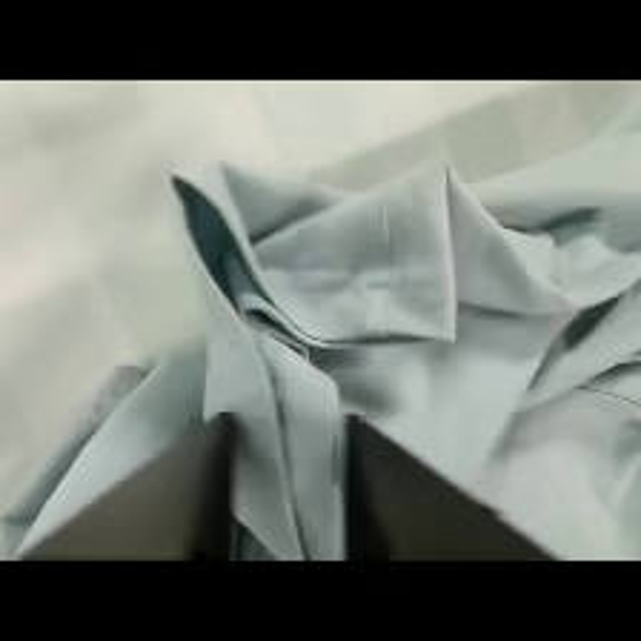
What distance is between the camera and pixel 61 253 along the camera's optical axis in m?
0.222

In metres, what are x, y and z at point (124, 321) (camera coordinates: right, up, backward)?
(-0.058, 0.003, -0.231)

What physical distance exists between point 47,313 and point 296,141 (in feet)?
0.366

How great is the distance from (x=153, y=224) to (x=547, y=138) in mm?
193

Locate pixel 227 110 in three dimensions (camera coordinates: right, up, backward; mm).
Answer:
(-26, 80, -249)

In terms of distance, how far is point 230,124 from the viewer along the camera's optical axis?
0.250 metres

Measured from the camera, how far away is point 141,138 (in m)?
0.235

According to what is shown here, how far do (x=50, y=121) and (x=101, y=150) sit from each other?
18mm

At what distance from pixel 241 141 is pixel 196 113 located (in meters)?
0.019

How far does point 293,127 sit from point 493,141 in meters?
0.099

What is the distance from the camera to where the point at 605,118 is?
33.5cm

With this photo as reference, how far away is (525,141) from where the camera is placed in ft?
1.026

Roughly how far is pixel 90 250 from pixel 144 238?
0.74 inches

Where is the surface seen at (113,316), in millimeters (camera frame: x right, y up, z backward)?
(-62, 5, -229)

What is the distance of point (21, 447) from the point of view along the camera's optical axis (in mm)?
215

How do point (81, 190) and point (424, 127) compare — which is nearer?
point (81, 190)

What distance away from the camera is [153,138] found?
23.7 centimetres

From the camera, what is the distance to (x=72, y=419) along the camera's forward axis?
222mm

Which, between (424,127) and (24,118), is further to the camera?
(424,127)

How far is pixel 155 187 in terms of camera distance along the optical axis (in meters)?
0.237

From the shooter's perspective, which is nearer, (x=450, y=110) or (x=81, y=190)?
(x=81, y=190)
